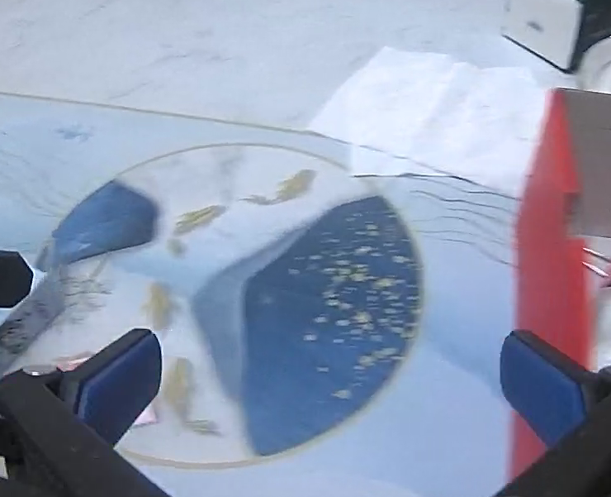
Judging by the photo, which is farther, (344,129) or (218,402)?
(344,129)

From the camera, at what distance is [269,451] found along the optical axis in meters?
0.294

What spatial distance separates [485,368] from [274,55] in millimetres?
349

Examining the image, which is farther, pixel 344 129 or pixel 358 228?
pixel 344 129

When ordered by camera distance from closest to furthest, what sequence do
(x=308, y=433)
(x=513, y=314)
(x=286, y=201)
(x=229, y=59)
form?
(x=308, y=433) → (x=513, y=314) → (x=286, y=201) → (x=229, y=59)

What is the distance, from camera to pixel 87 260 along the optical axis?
38.2 centimetres

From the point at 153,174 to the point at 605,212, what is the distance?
1.026ft

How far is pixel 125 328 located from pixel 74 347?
1.27 inches

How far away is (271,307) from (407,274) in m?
0.084

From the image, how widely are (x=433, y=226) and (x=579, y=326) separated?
0.613ft

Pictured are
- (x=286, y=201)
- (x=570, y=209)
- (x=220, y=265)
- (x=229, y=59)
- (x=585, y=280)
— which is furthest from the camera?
(x=229, y=59)

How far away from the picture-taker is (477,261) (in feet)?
1.212

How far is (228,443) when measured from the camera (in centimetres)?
29.8

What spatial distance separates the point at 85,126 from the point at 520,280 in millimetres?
356

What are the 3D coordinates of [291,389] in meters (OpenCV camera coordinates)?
(-0.008, 0.074, 0.318)

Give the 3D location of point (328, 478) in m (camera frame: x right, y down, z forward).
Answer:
(0.010, 0.111, 0.284)

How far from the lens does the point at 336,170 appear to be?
1.414ft

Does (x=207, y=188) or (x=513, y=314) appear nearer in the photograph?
(x=513, y=314)

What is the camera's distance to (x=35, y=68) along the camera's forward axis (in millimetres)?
550

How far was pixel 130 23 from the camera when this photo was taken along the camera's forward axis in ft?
1.957

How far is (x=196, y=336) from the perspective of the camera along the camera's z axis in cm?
34.1

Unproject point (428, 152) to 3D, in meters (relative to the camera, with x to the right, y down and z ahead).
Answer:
(0.089, -0.069, 0.437)

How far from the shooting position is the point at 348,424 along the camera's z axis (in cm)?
30.3
